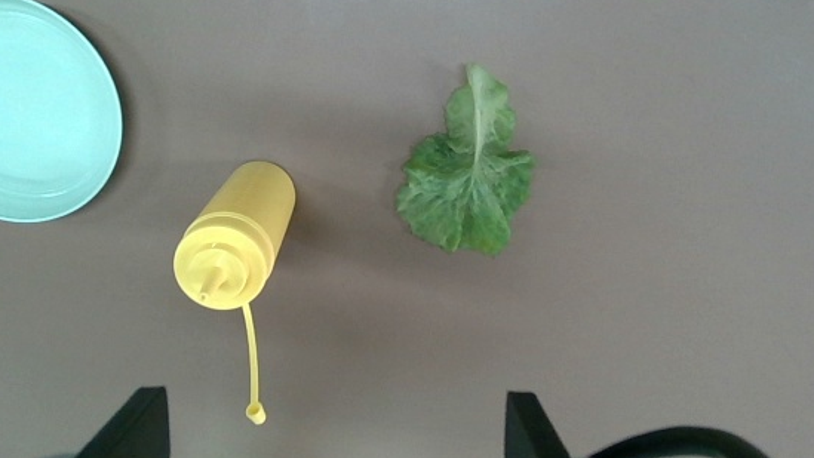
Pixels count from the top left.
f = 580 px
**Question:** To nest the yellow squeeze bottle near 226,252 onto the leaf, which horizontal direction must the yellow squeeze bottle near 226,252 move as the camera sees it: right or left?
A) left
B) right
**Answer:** B

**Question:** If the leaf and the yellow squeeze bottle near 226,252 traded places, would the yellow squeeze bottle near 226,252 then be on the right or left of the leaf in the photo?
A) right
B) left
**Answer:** A

